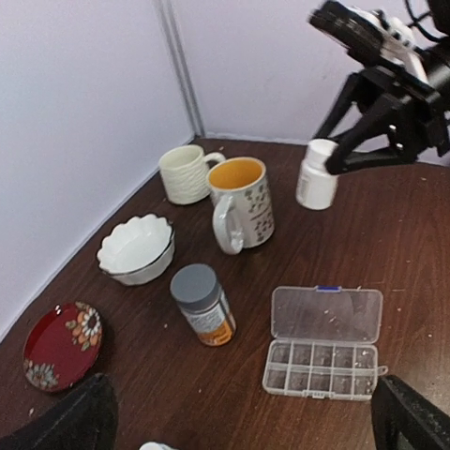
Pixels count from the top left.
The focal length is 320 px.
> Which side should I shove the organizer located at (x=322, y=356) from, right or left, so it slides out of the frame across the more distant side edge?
Right
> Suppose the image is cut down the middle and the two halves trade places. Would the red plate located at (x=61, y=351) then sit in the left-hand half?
No
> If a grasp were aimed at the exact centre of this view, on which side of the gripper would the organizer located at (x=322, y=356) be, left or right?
Right
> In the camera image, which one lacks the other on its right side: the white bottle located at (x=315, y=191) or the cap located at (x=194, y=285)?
The white bottle
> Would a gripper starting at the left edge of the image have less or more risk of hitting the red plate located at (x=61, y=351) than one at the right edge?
More
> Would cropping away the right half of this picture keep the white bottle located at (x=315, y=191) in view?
No
